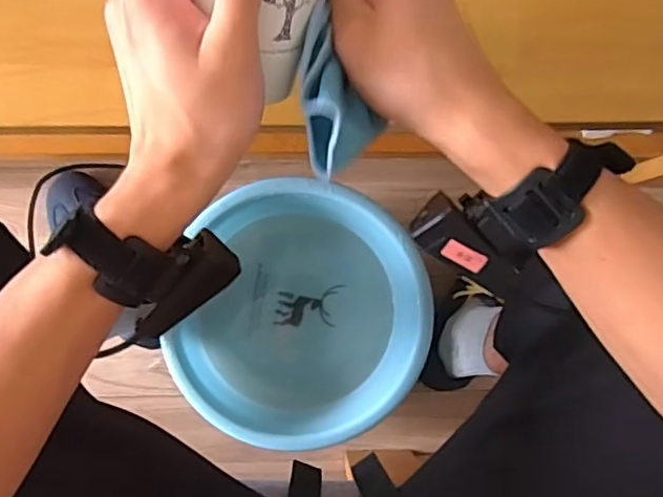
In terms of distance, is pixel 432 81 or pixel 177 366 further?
pixel 177 366

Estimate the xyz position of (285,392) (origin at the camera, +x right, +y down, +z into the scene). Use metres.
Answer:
(-0.069, 0.215, 0.881)

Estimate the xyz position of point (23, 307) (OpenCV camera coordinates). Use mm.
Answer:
(-155, 31, 297)

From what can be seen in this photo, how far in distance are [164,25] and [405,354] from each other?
1.863 feet

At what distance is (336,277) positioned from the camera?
34.22 inches

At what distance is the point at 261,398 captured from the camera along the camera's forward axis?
34.39 inches

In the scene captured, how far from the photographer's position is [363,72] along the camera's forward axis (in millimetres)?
321

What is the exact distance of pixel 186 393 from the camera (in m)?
0.748

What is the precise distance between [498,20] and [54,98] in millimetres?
328

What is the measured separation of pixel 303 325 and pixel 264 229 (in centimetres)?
15.0

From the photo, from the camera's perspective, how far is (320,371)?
0.881 meters

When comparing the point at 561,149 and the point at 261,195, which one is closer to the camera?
the point at 561,149

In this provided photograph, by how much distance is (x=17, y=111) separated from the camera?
1.479 feet

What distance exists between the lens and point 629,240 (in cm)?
30.8

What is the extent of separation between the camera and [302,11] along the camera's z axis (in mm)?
310

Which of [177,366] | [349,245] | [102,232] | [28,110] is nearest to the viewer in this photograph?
[102,232]

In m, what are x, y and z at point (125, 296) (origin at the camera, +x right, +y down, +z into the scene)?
(-0.108, 0.026, 0.311)

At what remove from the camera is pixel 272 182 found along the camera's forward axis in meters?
0.766

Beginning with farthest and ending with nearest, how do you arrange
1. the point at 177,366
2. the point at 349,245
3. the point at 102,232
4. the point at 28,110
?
the point at 349,245 > the point at 177,366 > the point at 28,110 > the point at 102,232

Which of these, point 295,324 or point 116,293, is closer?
point 116,293

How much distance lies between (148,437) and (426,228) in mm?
305

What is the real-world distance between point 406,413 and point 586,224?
2.068 ft

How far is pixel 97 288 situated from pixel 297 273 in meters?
0.563
